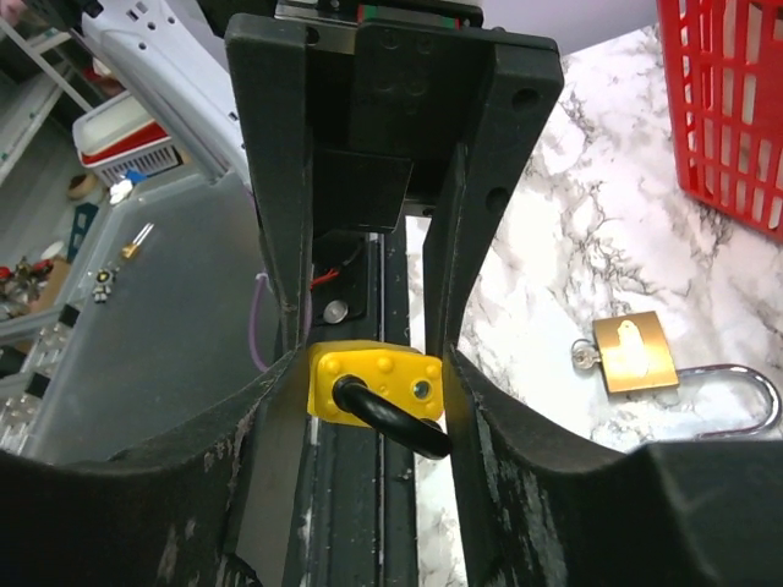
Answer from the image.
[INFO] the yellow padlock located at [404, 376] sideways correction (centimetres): right 1
